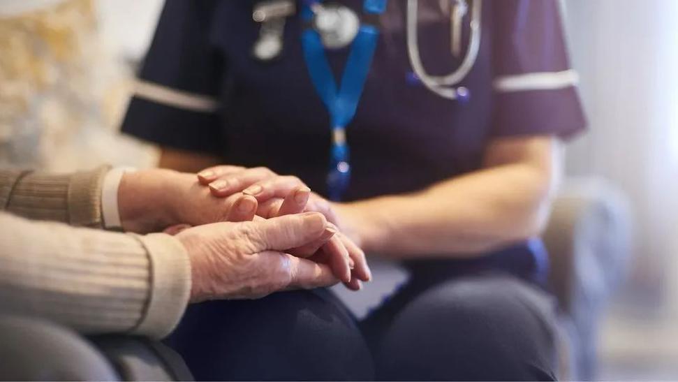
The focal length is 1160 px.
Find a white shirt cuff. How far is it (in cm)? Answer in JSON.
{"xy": [112, 197], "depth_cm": 128.0}
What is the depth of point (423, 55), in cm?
148.4
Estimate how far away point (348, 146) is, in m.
1.48
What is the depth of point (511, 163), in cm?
156.4
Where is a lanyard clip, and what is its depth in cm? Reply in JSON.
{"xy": [339, 166], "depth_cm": 148.1}
